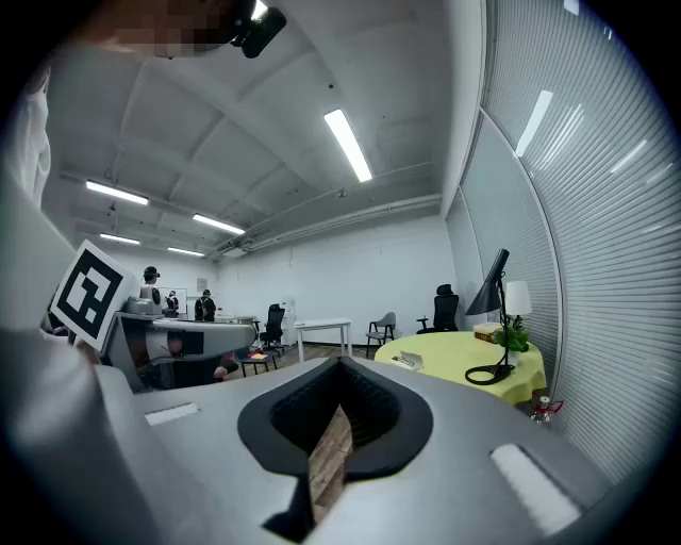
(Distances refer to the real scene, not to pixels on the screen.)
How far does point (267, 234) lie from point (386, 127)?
13.555 ft

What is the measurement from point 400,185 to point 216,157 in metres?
3.69

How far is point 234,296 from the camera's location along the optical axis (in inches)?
212.71

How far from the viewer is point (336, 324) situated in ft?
7.67

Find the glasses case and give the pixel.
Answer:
[408,361]

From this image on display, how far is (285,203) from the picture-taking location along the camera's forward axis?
12.923 feet

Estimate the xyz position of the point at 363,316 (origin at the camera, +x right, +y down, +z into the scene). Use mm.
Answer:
(485, 923, 3342)

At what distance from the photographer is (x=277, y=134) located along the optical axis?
2031 millimetres

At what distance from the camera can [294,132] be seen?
205.4cm

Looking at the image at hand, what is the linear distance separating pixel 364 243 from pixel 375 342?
2.15 m

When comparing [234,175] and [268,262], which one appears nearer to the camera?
[234,175]

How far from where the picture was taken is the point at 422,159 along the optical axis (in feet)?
8.26

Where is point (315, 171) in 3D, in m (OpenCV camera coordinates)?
(-0.515, -2.083, 2.960)

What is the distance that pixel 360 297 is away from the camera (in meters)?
3.43

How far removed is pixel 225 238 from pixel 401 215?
17.893ft

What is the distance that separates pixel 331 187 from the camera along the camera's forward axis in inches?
136.33

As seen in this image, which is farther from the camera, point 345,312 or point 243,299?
point 243,299

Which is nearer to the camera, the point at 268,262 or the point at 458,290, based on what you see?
the point at 458,290
